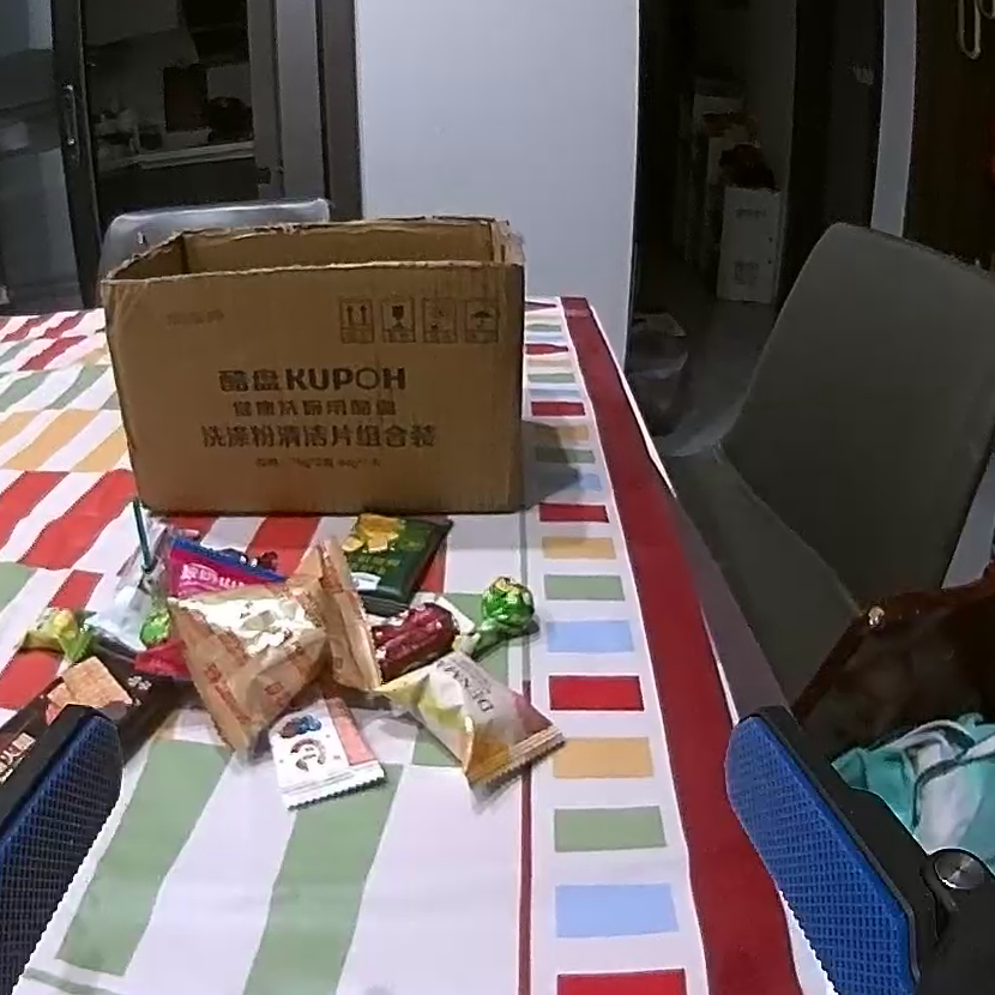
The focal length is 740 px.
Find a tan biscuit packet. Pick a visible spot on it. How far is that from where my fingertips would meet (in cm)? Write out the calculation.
Where the fingertips would meet: at (430, 693), depth ≈ 12.9 cm
Tan biscuit packet: at (476, 716), depth ≈ 26.6 cm
Ahead = object depth - fingertip depth = 26.6 - 12.9 = 13.7 cm
Right of the fingertips ≈ 1.8 cm
Down from the fingertips ≈ 4.8 cm
Distance = √(ahead² + right² + down²) = √(13.7² + 1.8² + 4.8²) = 14.6 cm
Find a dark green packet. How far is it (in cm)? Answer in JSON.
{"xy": [390, 549], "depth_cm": 39.0}
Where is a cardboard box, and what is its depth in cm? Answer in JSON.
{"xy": [337, 365], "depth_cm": 38.5}
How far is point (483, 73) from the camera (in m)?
1.356
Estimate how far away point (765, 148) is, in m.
3.214
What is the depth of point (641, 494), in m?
0.449
